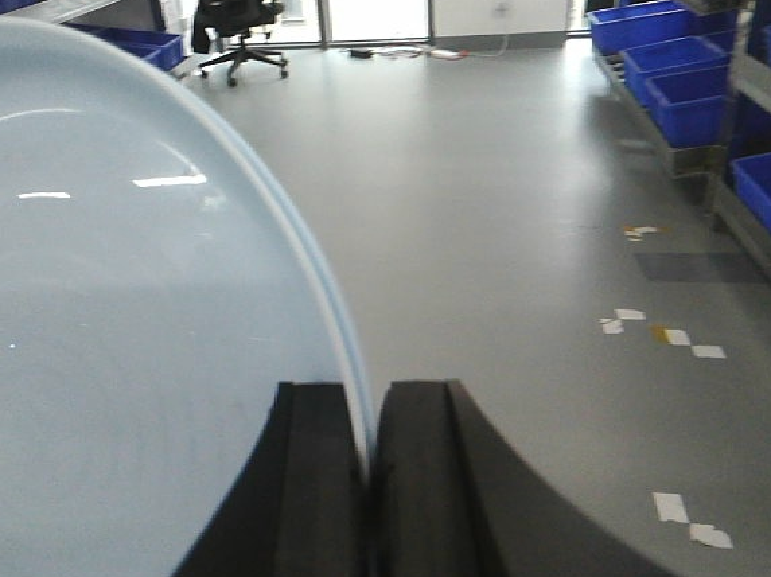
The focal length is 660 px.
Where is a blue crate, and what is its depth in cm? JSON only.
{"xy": [684, 54], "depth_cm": 287.8}
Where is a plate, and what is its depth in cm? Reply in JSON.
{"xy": [133, 284], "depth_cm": 15.8}
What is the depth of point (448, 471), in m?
0.090
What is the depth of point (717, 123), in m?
2.223
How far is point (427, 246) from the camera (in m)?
2.224
